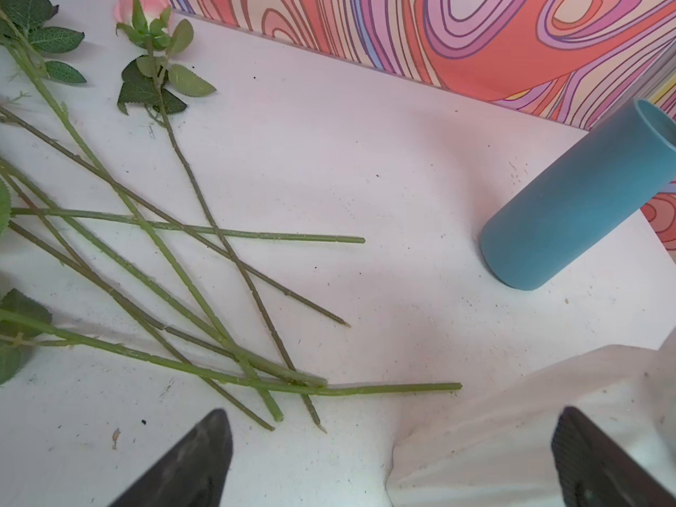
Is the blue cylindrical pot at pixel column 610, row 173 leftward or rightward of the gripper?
right
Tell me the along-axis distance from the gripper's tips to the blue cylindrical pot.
~247 millimetres
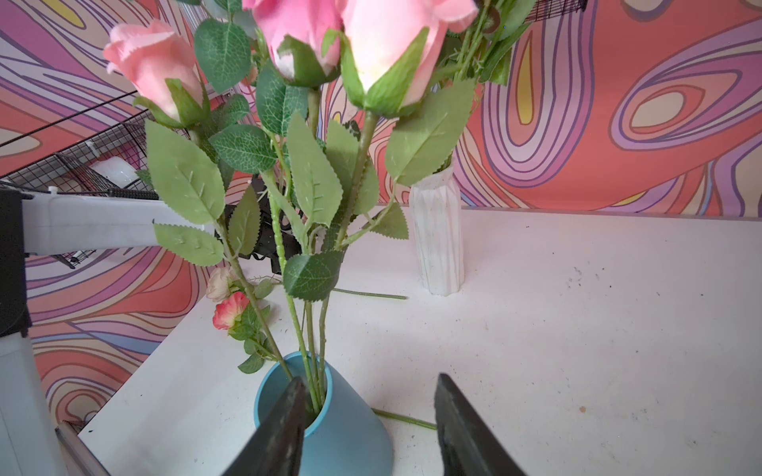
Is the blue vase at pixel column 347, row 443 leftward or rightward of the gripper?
left
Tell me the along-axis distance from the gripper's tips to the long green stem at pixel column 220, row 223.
~126 millimetres
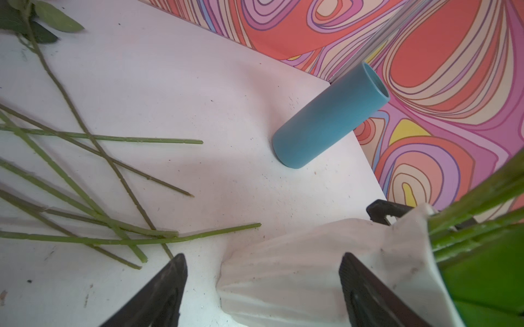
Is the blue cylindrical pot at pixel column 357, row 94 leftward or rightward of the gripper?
right
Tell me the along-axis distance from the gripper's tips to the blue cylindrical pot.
~226 millimetres
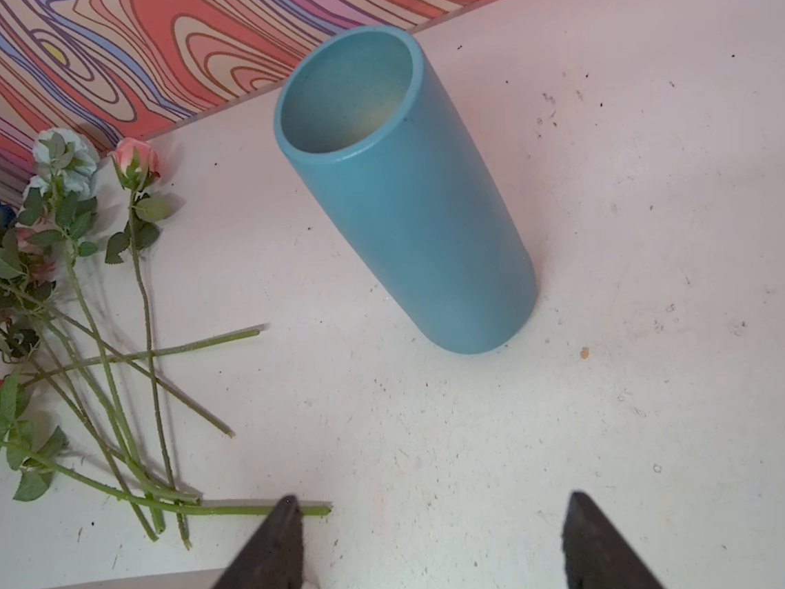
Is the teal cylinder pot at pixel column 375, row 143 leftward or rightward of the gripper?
left
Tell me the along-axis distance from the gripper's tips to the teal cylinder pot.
~115 millimetres
